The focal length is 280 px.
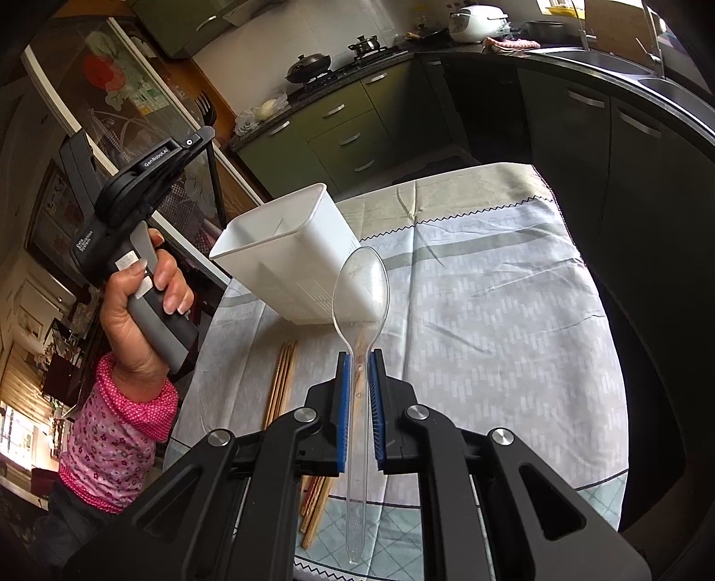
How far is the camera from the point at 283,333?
380mm

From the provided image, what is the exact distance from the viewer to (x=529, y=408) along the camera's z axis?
0.19 metres

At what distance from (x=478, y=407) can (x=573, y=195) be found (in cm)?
94.0

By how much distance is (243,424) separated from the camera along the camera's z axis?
12.59 inches

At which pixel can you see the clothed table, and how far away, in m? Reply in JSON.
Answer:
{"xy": [492, 313], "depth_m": 0.256}

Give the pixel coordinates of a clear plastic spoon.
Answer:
(361,286)

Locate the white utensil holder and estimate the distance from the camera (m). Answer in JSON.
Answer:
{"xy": [286, 250], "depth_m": 0.227}

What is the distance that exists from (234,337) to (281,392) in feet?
0.53

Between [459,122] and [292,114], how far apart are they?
988mm

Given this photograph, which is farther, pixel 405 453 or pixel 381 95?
pixel 381 95

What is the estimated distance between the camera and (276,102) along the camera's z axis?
1.46 m

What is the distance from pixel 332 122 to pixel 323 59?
47.0 cm

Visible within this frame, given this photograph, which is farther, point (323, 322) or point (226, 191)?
point (226, 191)

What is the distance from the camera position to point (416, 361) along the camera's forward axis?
267 mm

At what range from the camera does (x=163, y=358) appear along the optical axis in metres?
0.18

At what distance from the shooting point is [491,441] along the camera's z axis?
0.06m

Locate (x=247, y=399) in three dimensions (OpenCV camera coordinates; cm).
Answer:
(-14.8, 14.5, 34.1)

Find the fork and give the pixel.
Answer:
(206,107)

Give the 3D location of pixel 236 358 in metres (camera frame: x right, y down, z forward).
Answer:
(-0.187, 0.100, 0.399)

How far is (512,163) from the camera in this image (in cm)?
36.1

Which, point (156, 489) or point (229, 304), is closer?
point (156, 489)
